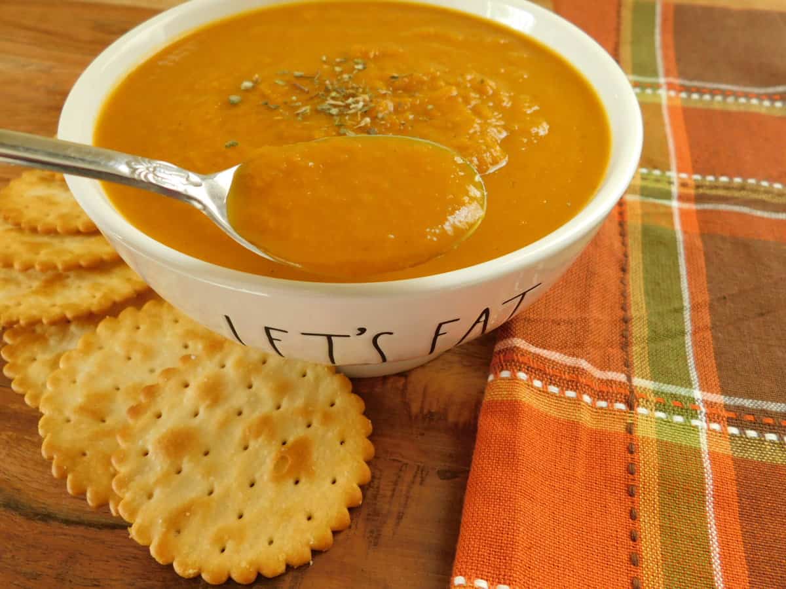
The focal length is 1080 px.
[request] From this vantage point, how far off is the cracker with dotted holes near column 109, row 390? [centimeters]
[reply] 27.1
